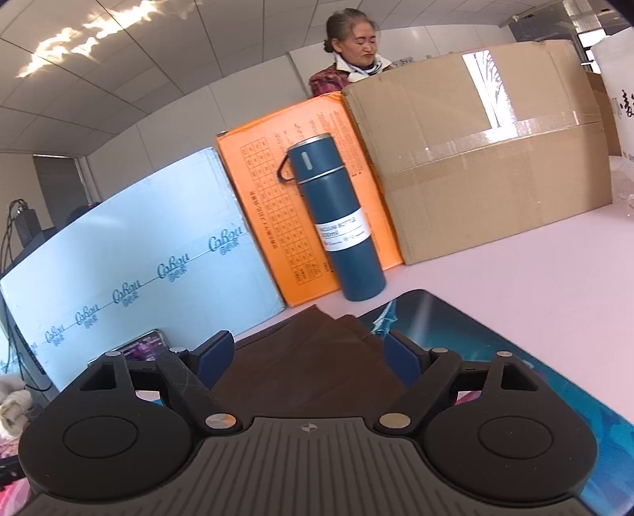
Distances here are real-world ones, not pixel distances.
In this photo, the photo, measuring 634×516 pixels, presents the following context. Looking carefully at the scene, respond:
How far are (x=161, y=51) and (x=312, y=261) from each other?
10.000 ft

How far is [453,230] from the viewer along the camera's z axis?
399 mm

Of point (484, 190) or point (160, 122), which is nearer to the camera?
point (484, 190)

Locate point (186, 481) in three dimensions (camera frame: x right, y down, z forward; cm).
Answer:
(-2.1, 3.8, 3.8)

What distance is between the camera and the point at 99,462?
3.6 centimetres

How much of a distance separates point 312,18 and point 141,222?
3.634 m

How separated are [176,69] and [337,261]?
11.619 feet

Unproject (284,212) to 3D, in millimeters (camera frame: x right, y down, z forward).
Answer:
(-33, -76, 437)

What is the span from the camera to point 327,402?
23.8cm

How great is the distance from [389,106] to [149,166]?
4222mm

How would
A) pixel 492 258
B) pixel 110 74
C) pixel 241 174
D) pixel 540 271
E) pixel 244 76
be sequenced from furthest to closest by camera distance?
pixel 244 76
pixel 110 74
pixel 241 174
pixel 492 258
pixel 540 271

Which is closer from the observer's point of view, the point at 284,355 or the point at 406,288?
the point at 284,355

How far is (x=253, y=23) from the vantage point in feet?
7.699

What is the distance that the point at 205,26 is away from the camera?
2047 mm

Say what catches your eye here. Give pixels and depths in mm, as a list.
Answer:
- cardboard box [487, 159]: 343 mm
- orange box [285, 206]: 435 mm

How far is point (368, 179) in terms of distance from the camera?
42.4cm

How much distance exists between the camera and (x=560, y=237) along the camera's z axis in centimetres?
30.2

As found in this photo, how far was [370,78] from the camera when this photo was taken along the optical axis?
349mm
